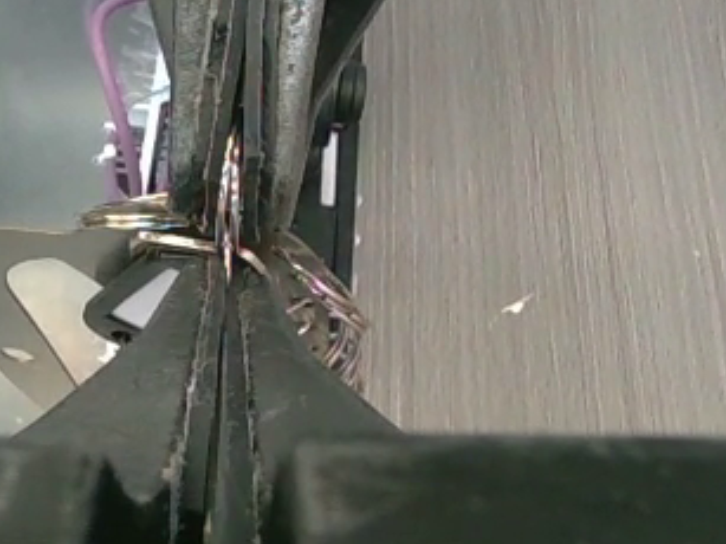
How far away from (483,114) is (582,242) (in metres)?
0.11

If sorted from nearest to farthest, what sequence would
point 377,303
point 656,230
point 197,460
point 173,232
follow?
1. point 197,460
2. point 173,232
3. point 377,303
4. point 656,230

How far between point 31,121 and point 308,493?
1.950 ft

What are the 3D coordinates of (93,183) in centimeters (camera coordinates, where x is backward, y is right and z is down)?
(-57.1, -17.1, -5.6)

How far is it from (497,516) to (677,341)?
58.1cm

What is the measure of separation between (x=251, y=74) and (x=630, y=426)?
475 millimetres

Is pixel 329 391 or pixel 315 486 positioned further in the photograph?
pixel 329 391

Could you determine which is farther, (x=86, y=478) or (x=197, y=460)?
(x=197, y=460)

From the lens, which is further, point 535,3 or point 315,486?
point 535,3

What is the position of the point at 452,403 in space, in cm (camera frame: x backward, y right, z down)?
(-55.0, 4.9, 7.4)

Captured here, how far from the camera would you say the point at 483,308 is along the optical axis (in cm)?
57.7

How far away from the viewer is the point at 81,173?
1.878ft

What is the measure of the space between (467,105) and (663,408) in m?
0.23

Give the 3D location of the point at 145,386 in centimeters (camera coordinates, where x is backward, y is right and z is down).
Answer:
(-9.3, -2.2, 1.2)

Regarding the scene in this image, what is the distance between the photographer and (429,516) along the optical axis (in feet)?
0.11

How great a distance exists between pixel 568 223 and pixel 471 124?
0.09m

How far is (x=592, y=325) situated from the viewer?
58.3 centimetres

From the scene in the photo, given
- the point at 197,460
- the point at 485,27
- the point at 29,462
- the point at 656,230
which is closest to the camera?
the point at 29,462

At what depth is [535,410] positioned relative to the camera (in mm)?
555

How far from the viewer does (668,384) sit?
573mm

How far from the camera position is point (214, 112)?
127 mm

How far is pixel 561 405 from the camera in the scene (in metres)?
0.56

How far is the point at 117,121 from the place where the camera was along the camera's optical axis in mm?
583
